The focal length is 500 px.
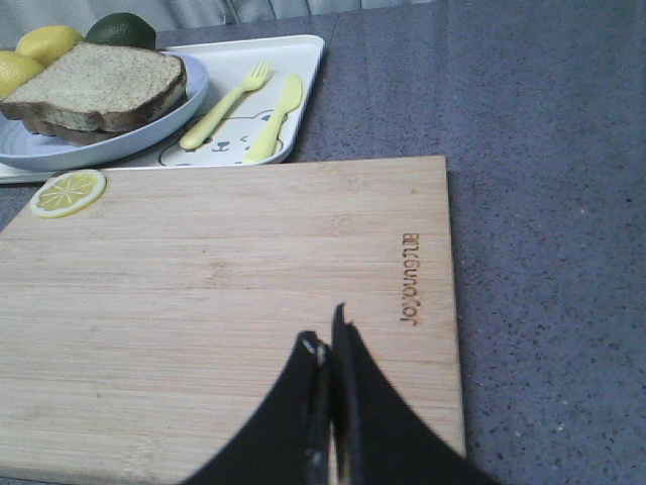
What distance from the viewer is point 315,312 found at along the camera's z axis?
0.899 ft

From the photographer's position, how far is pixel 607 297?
10.78 inches

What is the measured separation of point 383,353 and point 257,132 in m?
0.273

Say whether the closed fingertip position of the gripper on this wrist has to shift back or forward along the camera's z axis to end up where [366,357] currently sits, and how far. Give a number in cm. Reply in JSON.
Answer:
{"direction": "back", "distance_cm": 1.9}

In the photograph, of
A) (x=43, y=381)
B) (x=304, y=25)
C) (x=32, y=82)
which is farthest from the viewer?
(x=304, y=25)

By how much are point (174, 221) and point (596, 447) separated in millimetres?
281

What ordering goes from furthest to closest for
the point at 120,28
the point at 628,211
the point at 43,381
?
1. the point at 120,28
2. the point at 628,211
3. the point at 43,381

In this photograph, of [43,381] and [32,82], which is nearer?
[43,381]

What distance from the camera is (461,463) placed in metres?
0.065

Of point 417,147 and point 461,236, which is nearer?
point 461,236

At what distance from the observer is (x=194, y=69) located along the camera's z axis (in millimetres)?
537

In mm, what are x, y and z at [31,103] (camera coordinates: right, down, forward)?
(-248, -109, 432)

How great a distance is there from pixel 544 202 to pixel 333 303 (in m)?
0.167

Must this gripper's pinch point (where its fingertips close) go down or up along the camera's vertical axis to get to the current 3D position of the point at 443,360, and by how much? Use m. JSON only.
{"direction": "down", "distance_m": 0.031}

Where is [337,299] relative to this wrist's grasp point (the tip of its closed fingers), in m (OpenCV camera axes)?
(0.007, 0.007, 0.163)

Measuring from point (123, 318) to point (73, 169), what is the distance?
0.198 m

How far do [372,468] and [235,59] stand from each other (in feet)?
1.938

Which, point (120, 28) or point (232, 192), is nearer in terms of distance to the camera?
point (232, 192)

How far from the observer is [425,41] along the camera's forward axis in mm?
558

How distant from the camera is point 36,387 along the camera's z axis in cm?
26.6

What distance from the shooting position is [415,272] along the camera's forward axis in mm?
286

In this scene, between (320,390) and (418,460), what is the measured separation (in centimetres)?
2.5

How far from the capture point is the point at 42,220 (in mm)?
380

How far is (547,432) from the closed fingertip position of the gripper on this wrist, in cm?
15.9

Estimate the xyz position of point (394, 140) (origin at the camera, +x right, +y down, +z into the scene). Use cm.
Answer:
(6.3, -7.6, 42.0)

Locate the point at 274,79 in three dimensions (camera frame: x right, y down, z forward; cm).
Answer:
(-4.9, -16.3, 53.6)

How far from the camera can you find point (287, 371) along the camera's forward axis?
0.304 ft
